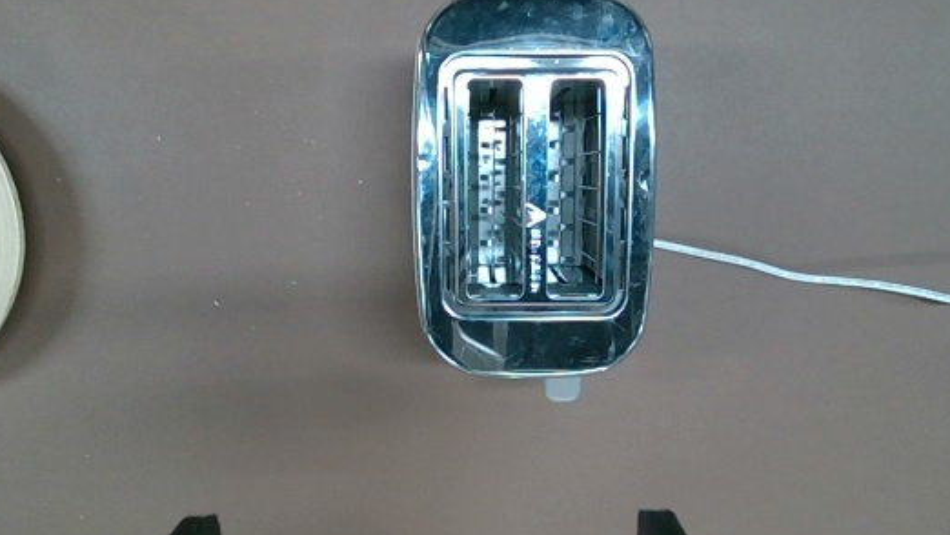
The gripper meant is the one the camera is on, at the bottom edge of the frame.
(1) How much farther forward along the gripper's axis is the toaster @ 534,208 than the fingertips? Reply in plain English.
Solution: Ignoring sideways offset, the toaster @ 534,208 is ahead of the fingertips along the gripper's pointing direction by 11.6 inches.
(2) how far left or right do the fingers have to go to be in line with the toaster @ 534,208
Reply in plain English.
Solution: To be in line with the toaster @ 534,208, the fingertips should slide 2.0 inches right.
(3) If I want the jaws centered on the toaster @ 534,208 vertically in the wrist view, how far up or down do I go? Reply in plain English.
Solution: For the arm to point straight at the toaster @ 534,208, its up/down shift in the gripper's own frame is 2.5 inches up.
